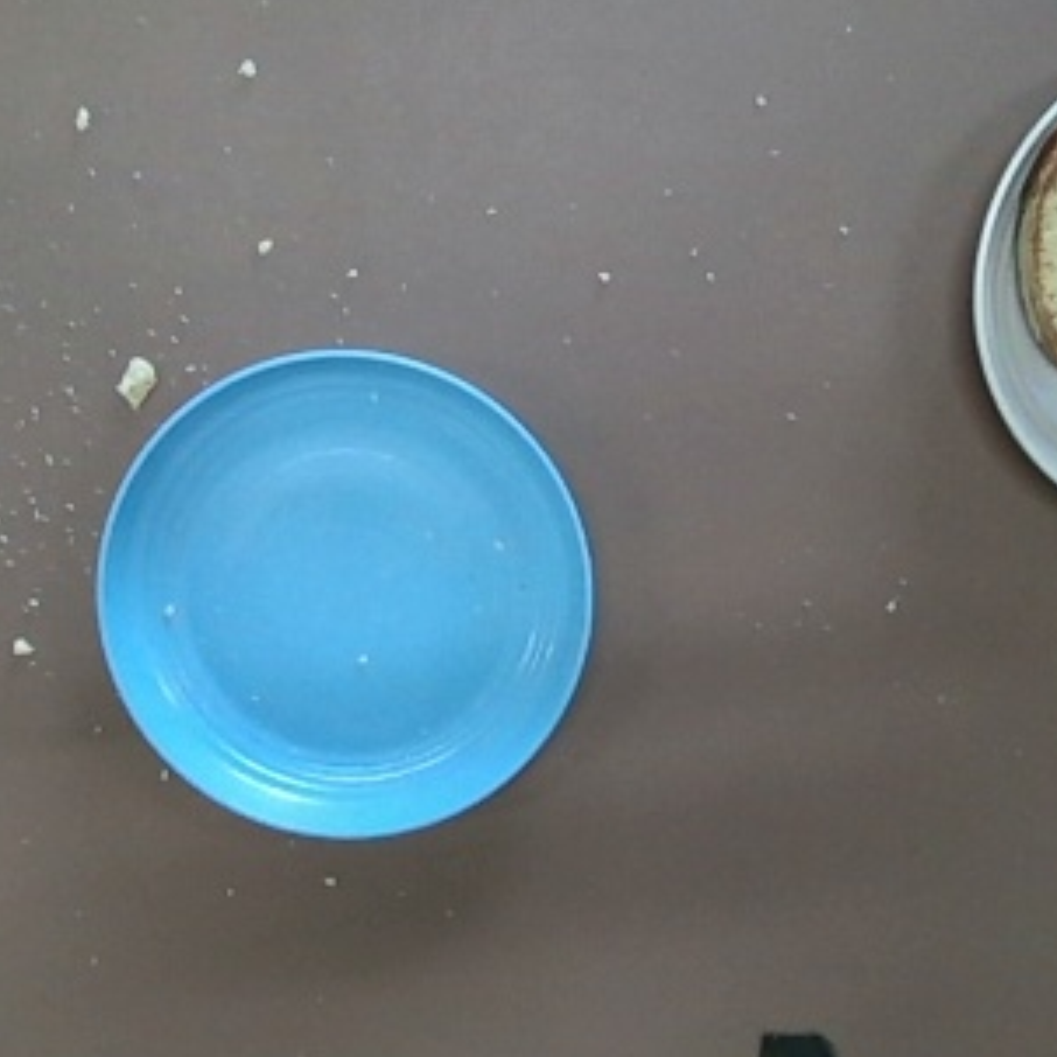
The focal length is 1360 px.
The picture puts the blue plate near <348, 568> at a depth of 56.0 cm.
The blue plate near <348, 568> has a width of 19.6 cm.
